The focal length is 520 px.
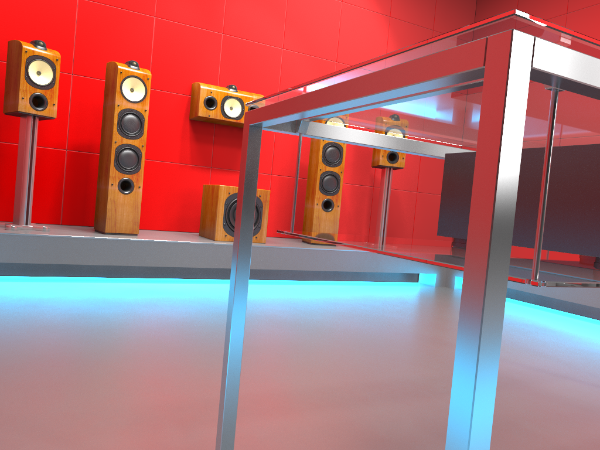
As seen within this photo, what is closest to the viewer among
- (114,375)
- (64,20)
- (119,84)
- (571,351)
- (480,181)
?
(480,181)

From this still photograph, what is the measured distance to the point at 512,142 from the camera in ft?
1.32

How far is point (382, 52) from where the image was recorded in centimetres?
456

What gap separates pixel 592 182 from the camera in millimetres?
656

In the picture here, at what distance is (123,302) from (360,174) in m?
2.63

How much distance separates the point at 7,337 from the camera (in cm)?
173

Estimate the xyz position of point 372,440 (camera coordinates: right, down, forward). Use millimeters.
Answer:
(169, 499, 1204)

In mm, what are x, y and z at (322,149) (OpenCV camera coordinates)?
(164, -546, 3766)

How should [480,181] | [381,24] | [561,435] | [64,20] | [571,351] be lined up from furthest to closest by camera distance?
[381,24]
[64,20]
[571,351]
[561,435]
[480,181]

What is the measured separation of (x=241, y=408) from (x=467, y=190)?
0.82 meters

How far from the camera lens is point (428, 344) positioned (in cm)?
216

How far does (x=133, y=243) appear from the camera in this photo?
293 centimetres

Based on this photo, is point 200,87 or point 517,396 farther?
point 200,87

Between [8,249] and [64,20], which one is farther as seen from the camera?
[64,20]

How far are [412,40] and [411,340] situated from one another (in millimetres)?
3343

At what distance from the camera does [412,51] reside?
507mm

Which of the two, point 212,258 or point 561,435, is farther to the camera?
point 212,258

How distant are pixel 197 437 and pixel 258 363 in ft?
1.86

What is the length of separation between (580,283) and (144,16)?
3728 millimetres

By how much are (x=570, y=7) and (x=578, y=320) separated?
2.58m

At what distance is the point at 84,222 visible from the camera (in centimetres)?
353

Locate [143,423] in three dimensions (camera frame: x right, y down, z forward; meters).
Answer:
(-0.36, 0.45, 1.18)

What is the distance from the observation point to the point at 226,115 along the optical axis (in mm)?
3700
